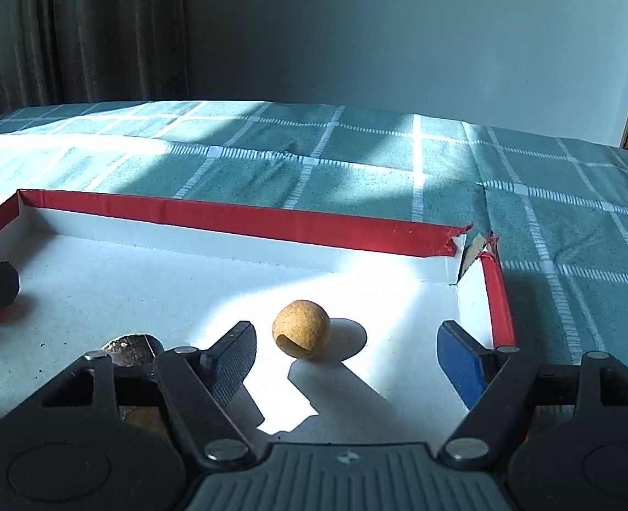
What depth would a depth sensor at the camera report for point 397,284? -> 22.8 cm
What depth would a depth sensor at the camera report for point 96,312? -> 20.7 cm
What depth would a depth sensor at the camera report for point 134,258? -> 24.4 cm
